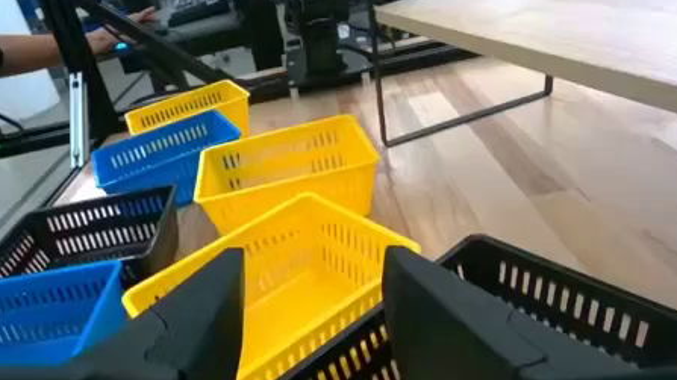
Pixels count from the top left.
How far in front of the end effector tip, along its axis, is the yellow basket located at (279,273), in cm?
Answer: About 23.0 cm
